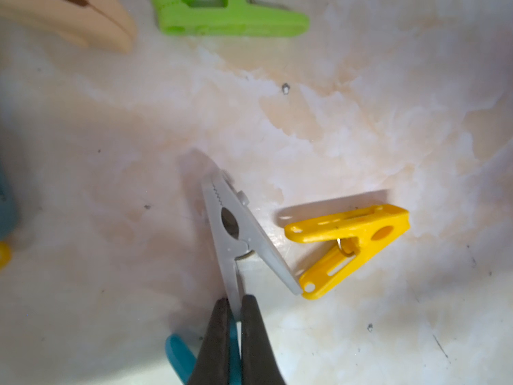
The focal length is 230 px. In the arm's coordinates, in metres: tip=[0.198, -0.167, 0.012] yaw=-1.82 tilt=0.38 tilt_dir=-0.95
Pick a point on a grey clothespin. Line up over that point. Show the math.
Grey clothespin: pixel (241, 237)
Where the gripper would land: (228, 310)
Offset right in the picture ≈ 0.003 m
Offset up in the picture ≈ 0.035 m
Picture right, in the arm's axes = (cos(yaw), sin(yaw)) = (cos(-1.82), sin(-1.82)) = (-0.247, -0.969)
Picture up, in the arm's axes = (-sin(yaw), cos(yaw)) = (0.969, -0.247)
Move = offset right · picture right + offset up · picture up = 0.003 · (-0.247, -0.969) + 0.035 · (0.969, -0.247) = (0.033, -0.012) m
New position = tip + move = (0.198, -0.167) + (0.033, -0.012) = (0.231, -0.179) m
Distance to move = √(0.033² + (-0.012)²) = 0.035 m
Lined up before the move (within 0.02 m)? 0.035 ≥ 0.02, so no
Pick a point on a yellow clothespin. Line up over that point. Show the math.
Yellow clothespin: pixel (364, 230)
Where the gripper would land: (228, 310)
Offset right in the picture ≈ 0.054 m
Offset up in the picture ≈ 0.032 m
Picture right, in the arm's axes = (cos(yaw), sin(yaw)) = (cos(-1.82), sin(-1.82)) = (-0.247, -0.969)
Picture up, in the arm's axes = (-sin(yaw), cos(yaw)) = (0.969, -0.247)
Move = offset right · picture right + offset up · picture up = 0.054 · (-0.247, -0.969) + 0.032 · (0.969, -0.247) = (0.018, -0.060) m
New position = tip + move = (0.198, -0.167) + (0.018, -0.060) = (0.216, -0.227) m
Distance to move = √(0.018² + (-0.060)²) = 0.063 m
Lined up before the move (within 0.02 m)? 0.063 ≥ 0.02, so no
